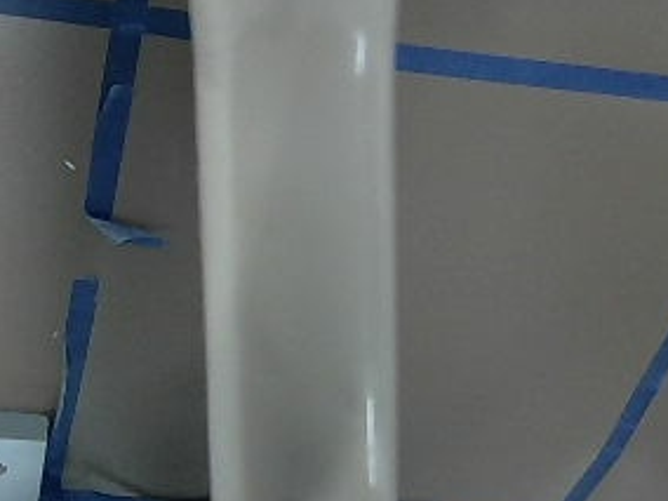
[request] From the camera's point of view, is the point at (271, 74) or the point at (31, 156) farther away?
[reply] the point at (31, 156)
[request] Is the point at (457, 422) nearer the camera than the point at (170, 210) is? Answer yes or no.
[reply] no
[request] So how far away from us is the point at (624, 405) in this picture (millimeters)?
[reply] 488mm
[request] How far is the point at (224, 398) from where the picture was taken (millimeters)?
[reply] 133mm
